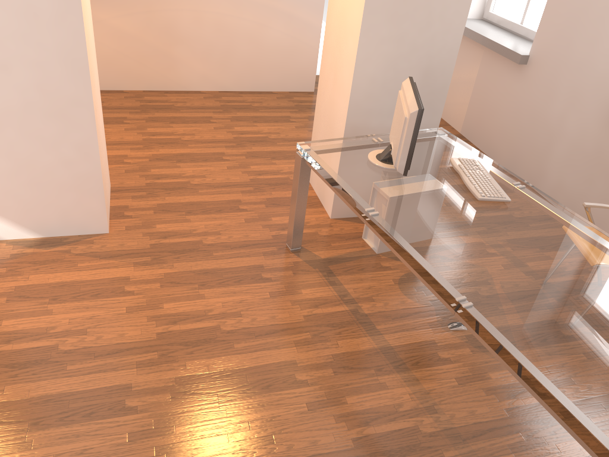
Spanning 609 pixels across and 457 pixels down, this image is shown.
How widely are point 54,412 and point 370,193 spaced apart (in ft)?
5.84

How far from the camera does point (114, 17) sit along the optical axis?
16.8 ft

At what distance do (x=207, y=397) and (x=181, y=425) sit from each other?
0.18m

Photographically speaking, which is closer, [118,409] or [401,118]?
[118,409]

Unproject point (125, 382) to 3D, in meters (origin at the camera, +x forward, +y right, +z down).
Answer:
(2.48, -0.84, 0.72)

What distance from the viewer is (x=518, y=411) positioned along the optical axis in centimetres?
258

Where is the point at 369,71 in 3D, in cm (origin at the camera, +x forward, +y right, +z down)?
(330, 40, -98)

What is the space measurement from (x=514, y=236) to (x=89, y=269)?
92.7 inches

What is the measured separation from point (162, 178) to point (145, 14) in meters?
2.09

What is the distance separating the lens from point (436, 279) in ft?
7.06

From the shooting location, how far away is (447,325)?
9.96 ft

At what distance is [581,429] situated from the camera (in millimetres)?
1624

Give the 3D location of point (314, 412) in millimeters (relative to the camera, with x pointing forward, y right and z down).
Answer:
(2450, 48, 852)

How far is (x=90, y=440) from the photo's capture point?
2.21 metres

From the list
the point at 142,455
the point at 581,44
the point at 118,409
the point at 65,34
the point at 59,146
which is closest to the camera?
the point at 142,455

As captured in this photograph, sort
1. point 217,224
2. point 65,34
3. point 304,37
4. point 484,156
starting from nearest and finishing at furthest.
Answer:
1. point 65,34
2. point 484,156
3. point 217,224
4. point 304,37

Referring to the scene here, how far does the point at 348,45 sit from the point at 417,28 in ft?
1.43

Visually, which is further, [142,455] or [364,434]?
[364,434]

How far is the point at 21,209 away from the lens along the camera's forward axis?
318 centimetres

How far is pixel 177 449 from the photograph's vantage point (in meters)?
2.22

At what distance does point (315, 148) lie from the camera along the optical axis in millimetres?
3075

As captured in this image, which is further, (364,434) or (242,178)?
(242,178)

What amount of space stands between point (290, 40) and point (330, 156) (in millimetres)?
3189
